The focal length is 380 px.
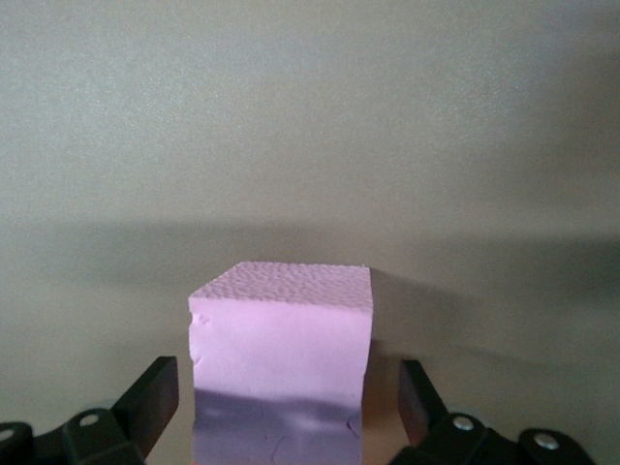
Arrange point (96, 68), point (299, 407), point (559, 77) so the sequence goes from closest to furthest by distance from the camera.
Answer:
point (299, 407) → point (559, 77) → point (96, 68)

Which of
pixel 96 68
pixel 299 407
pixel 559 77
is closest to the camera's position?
pixel 299 407

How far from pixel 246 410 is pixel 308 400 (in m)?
0.021

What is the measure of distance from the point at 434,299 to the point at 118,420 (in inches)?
5.10

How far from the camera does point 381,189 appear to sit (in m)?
0.164

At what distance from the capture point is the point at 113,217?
0.182m

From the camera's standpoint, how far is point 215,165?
17.2cm

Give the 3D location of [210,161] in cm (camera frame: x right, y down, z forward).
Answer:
(-4.7, -3.5, 17.2)

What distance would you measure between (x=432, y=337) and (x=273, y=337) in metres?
0.087

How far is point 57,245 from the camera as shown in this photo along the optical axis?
18.9 cm

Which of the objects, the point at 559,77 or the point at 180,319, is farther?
the point at 180,319

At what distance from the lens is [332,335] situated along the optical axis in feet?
0.379

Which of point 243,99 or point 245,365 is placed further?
point 243,99

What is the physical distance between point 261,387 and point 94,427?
0.047 m

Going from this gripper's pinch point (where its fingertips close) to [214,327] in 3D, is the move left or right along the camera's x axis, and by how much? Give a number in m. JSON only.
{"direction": "left", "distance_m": 0.021}

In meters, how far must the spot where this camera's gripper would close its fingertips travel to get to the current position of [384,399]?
0.049

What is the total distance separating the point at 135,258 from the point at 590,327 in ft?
0.695

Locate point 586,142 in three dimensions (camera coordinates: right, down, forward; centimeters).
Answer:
(11.1, -3.8, 15.1)

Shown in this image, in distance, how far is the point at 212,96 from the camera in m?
0.167

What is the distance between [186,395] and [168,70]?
0.159m

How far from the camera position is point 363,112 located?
0.160m

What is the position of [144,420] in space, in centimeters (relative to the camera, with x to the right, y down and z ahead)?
(-5.5, 6.0, 12.2)

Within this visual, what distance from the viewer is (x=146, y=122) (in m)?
0.173

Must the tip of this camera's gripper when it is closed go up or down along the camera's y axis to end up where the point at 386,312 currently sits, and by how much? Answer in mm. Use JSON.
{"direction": "up", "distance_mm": 28}

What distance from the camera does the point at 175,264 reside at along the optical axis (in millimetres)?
182

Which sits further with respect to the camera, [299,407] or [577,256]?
[577,256]

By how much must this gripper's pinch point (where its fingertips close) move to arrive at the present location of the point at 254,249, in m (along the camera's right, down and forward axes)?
(-0.017, -0.056, 0.012)
